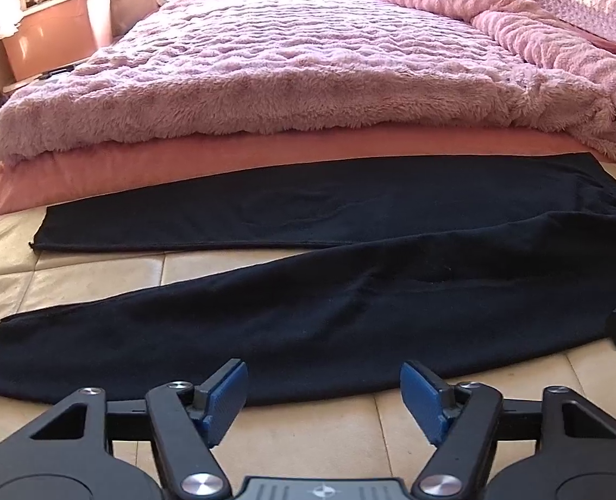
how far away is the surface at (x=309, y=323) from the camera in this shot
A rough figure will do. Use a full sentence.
From where the picture was taken, the surface at (x=309, y=323) is about 0.37 meters away.
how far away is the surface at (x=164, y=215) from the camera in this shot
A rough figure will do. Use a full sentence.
From where the picture was taken, the surface at (x=164, y=215) is about 0.50 meters away.
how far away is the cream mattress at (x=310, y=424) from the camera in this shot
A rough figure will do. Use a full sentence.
From where the picture was taken, the cream mattress at (x=310, y=424) is about 0.30 meters away.
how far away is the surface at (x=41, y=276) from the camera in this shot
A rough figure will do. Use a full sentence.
From where the picture was taken, the surface at (x=41, y=276) is about 0.44 meters away.
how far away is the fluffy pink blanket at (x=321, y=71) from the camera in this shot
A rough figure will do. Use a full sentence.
From where the picture was taken, the fluffy pink blanket at (x=321, y=71) is about 0.61 meters away.
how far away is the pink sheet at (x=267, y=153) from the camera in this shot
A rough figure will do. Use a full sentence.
From where the picture was taken, the pink sheet at (x=267, y=153) is about 0.60 meters away.
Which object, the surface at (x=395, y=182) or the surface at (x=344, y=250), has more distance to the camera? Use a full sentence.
Between the surface at (x=395, y=182) and the surface at (x=344, y=250), the one lying at greater depth is the surface at (x=395, y=182).
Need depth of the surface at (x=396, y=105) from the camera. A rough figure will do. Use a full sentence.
Measured from the camera, the surface at (x=396, y=105) is 0.63 meters away.
